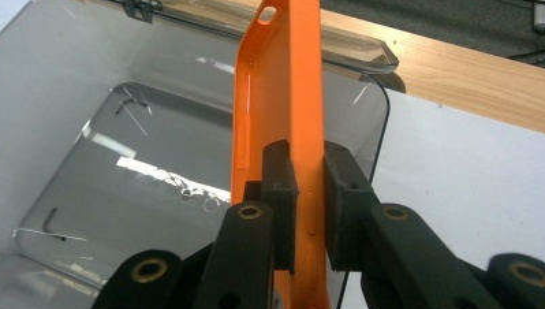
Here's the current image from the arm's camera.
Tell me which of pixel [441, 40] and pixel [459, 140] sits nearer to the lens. pixel [459, 140]
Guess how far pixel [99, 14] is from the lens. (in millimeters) 220
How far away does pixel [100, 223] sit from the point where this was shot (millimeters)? 230
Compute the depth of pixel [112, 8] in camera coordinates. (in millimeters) 203
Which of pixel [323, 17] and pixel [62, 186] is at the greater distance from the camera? pixel [323, 17]
